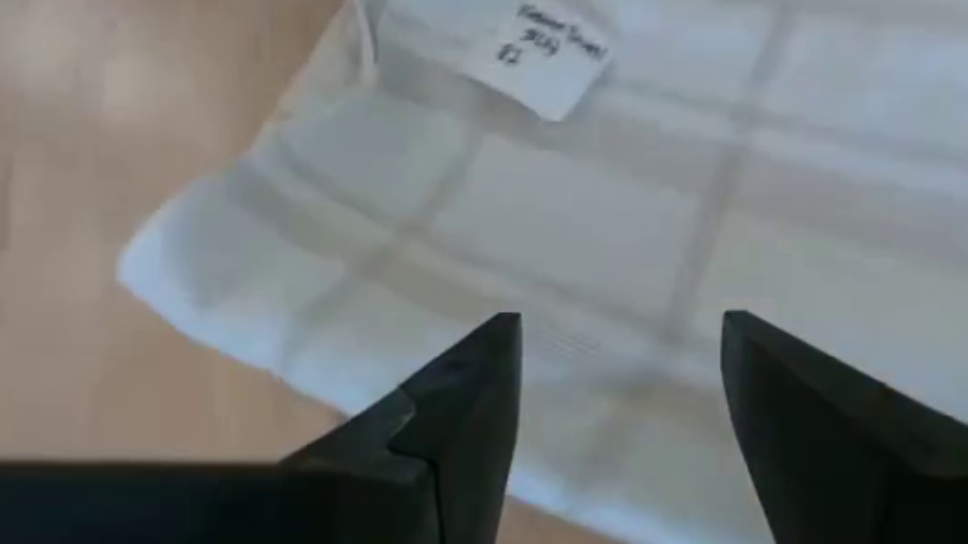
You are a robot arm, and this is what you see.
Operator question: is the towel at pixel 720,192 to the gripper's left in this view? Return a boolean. false
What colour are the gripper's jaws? Black
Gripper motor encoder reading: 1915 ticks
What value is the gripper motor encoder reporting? The gripper motor encoder is reporting 1915 ticks.
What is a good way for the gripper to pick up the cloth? Pinch a fold or raised edge of the fabric gently between the jaws and lift slowly so it doesn't slip.
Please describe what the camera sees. A light checked cloth with a small white label lies on a wood-toned surface. The two dark jaws of a gripper reach in from the bottom of the view. The image is somewhat blurry.
